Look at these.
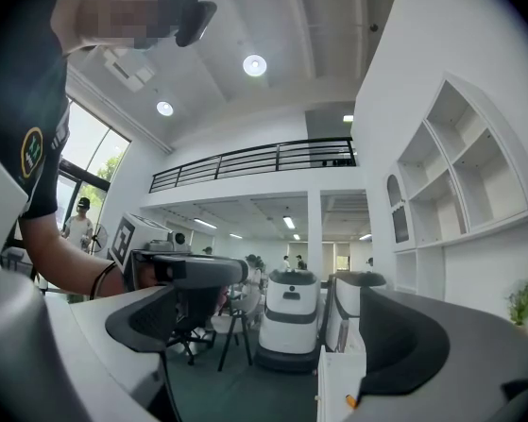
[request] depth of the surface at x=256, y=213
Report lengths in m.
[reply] 4.05
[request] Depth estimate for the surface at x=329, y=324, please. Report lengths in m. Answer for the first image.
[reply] 1.24
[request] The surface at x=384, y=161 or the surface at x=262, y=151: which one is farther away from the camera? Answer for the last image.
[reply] surface at x=262, y=151
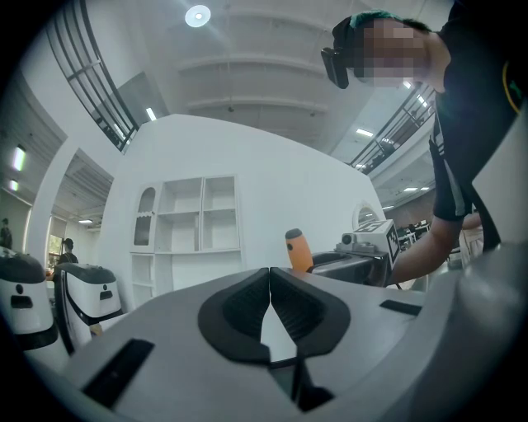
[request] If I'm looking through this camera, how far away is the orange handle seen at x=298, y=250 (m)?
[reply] 0.14
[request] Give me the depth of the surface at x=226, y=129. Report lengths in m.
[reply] 1.65
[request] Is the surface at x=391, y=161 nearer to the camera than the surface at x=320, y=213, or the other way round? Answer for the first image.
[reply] surface at x=391, y=161
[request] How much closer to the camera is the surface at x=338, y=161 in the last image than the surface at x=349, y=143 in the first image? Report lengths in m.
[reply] 0.84
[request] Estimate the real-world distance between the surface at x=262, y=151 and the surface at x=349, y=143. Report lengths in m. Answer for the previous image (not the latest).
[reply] 1.85
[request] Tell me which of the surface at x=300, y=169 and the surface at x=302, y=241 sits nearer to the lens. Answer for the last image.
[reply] surface at x=302, y=241
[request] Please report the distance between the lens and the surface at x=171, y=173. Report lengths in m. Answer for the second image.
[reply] 1.28
